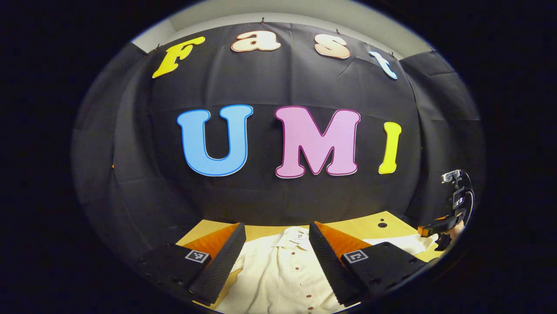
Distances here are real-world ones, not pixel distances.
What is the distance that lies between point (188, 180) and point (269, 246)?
1.584 feet

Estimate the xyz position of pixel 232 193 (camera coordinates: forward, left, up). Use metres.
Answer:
(0.564, 0.201, -0.163)

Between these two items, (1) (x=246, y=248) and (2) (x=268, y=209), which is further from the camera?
(2) (x=268, y=209)

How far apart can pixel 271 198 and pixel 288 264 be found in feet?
1.056

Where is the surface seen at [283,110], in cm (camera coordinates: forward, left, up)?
(48.5, -1.5, 20.8)

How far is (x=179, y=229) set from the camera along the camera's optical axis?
1.924 feet

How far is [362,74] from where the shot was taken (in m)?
0.460

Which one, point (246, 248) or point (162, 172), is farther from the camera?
point (162, 172)

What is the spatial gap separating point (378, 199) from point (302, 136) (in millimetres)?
584

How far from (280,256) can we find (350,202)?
430mm

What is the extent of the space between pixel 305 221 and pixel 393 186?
1.793ft

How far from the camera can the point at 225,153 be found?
50.7 centimetres

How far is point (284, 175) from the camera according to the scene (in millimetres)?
541

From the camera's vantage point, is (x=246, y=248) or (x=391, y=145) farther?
(x=391, y=145)

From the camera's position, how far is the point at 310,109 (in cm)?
49.1

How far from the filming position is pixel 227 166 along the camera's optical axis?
1.697ft

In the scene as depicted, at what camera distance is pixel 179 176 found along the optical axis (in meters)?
0.537

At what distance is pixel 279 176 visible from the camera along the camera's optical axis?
0.542 metres

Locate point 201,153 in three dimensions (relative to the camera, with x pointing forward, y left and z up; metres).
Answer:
(0.496, 0.309, 0.032)

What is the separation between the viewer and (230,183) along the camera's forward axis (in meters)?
0.550

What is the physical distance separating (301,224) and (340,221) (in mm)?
208
